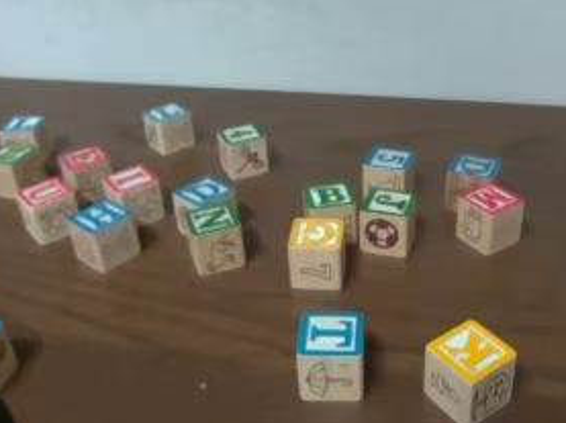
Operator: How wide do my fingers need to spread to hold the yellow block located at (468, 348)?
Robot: About 0.027 metres
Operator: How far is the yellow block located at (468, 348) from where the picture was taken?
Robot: About 0.299 metres
